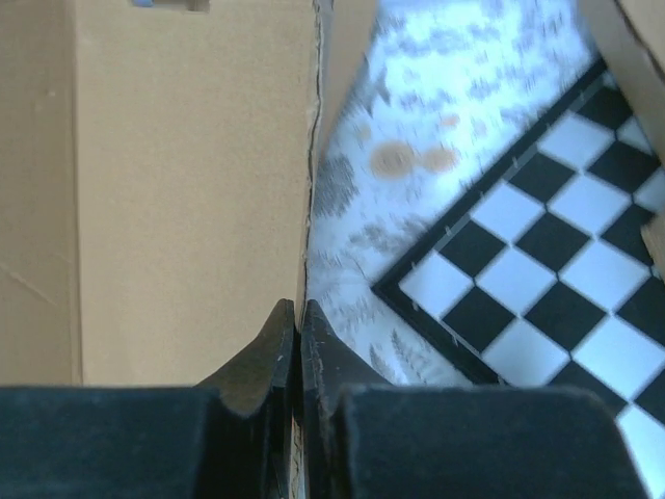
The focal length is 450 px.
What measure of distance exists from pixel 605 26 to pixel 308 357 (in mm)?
352

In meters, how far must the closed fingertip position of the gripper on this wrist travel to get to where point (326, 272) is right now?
0.216

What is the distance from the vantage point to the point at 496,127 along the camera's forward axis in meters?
0.373

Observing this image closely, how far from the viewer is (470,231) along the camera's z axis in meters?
0.323

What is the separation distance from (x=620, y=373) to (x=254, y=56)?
0.849 ft

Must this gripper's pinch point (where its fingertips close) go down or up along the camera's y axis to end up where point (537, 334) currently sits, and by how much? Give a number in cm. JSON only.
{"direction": "down", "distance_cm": 3.2}

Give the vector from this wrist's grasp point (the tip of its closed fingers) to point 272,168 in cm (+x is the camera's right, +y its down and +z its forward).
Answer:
(-1.2, -5.1, 2.5)

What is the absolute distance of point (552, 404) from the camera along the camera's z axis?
1.34 inches

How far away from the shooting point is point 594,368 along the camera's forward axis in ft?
0.881

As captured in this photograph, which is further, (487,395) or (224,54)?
(224,54)

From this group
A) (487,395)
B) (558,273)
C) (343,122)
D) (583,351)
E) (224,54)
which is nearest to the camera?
(487,395)

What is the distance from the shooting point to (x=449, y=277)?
315 millimetres

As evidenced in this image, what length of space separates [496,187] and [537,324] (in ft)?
0.333

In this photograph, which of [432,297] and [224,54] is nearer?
[224,54]

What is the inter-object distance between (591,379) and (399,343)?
0.385 feet

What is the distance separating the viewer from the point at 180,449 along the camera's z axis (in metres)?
0.030

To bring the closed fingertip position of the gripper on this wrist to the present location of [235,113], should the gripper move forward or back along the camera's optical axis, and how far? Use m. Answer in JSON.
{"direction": "forward", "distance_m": 0.026}

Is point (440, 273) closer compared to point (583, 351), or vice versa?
point (583, 351)

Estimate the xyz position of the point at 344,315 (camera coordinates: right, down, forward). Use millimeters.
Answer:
(8, 51, 346)

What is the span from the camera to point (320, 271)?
0.367 metres

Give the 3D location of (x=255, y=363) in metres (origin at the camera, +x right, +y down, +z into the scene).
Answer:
(-0.016, 0.023, 0.090)

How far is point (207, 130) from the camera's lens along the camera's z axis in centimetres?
18.2

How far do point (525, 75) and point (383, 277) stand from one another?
0.700 ft

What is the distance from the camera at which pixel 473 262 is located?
31.4cm

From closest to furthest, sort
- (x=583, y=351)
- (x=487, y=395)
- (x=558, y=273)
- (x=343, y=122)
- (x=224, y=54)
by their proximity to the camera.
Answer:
(x=487, y=395), (x=224, y=54), (x=583, y=351), (x=558, y=273), (x=343, y=122)

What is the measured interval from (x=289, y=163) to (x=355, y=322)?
195 mm

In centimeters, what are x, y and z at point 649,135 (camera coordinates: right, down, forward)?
(20.5, -7.4, 30.5)
